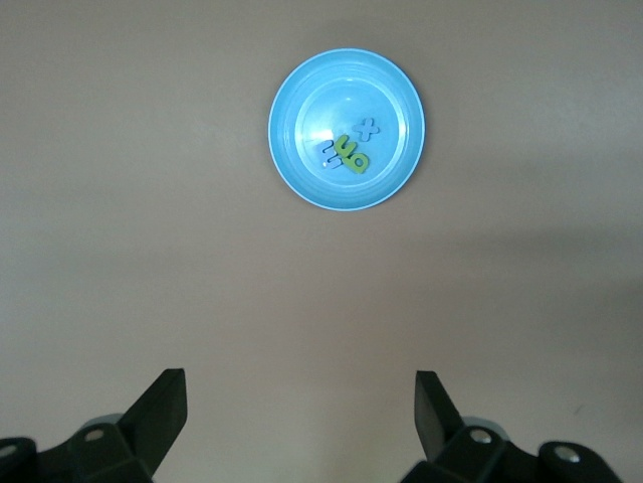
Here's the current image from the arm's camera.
(1) Depth reading at the spot at (322,52)?
Solution: Approximately 476 mm.
(2) What's the 3D distance the spot at (337,152) to the spot at (322,52)?
Solution: Approximately 122 mm.
(3) Next, the distance between the spot at (15,392) and the spot at (493,180).
Solution: Approximately 881 mm.
(4) How do the spot at (468,436) and the spot at (337,152) compare, which is closer to the camera?
Solution: The spot at (468,436).
(5) Is the spot at (404,221) at a shallower depth than the spot at (329,420)? True or false?
Solution: True.
